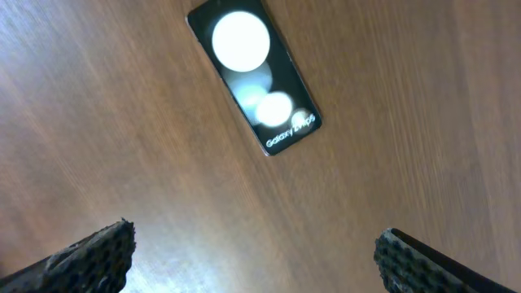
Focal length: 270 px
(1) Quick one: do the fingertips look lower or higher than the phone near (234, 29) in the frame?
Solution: lower
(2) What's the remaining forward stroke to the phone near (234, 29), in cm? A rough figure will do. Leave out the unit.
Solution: 21
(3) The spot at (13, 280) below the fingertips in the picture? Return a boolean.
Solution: true
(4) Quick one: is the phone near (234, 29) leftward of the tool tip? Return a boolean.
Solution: true
